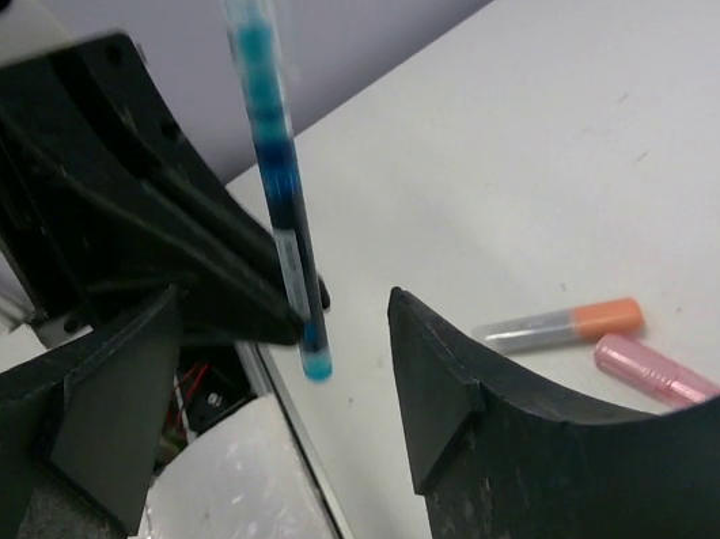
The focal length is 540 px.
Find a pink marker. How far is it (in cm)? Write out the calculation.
Location: (625, 359)
Opposite edges: (647, 392), (665, 357)
Size in pixels = √((665 − 647)² + (392 − 357)²) = 39 px
True size ≈ 2.6 cm
Depth = focal length × true size ÷ size in pixels = 540 × 2.6 ÷ 39 = 36.0 cm
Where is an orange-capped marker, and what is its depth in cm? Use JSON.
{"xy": [586, 322], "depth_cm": 37.9}
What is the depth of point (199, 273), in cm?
16.5
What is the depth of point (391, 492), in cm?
37.9
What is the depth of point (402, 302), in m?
0.131
